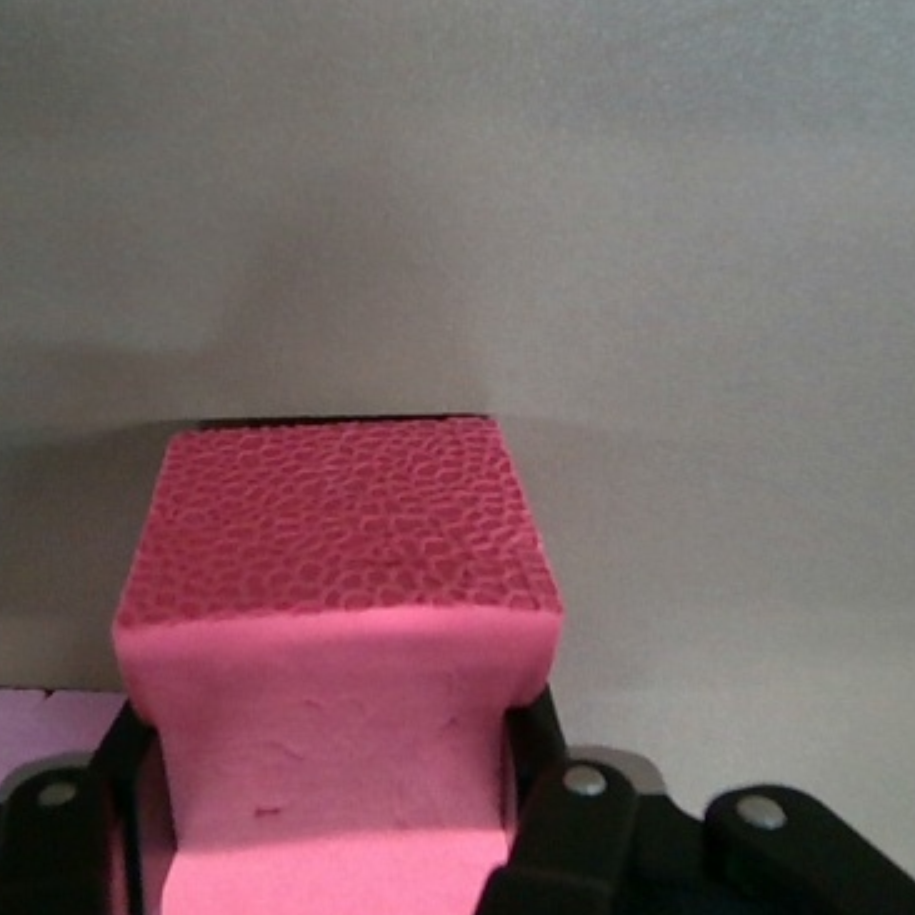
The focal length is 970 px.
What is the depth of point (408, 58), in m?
0.16
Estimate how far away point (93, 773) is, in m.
0.12
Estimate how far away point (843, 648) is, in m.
0.21
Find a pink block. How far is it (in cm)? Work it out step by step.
Pixel: (338, 613)
Endpoints: (126, 678), (543, 678)
Span in pixels = 543 - 126 = 417 px
Physical span ~ 5.5 cm
Distance = focal length * physical span / span in pixels = 970 * 5.5 / 417 = 12.8 cm
